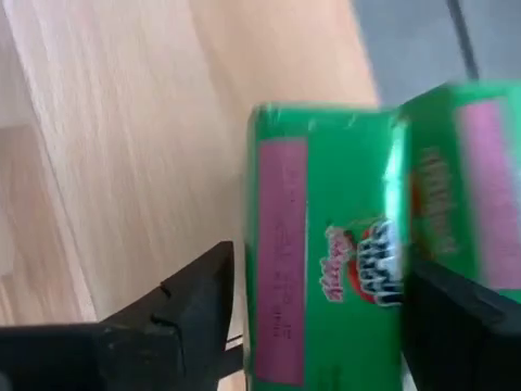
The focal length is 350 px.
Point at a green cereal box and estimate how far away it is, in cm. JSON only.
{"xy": [328, 185], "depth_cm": 8.1}
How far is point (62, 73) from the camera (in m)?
0.177
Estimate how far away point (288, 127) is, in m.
0.084
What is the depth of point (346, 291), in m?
0.080
